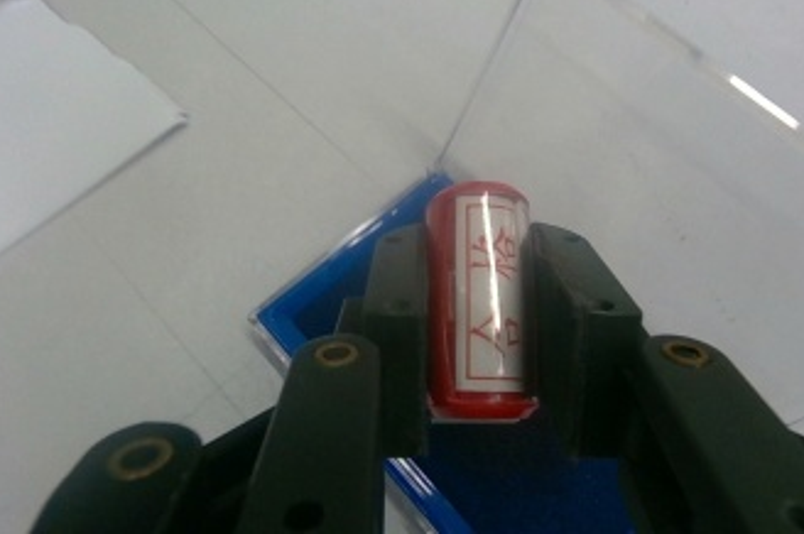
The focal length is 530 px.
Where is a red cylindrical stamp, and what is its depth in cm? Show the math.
Location: (476, 216)
Endpoints: (479, 182), (483, 419)
Span in pixels = √((483 − 479)² + (419 − 182)²) = 237 px
Physical span ≈ 4.3 cm
Depth = focal length × physical span / span in pixels = 530 × 4.3 / 237 = 9.6 cm
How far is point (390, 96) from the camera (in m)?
0.229
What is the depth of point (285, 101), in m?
0.225
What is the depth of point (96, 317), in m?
0.186
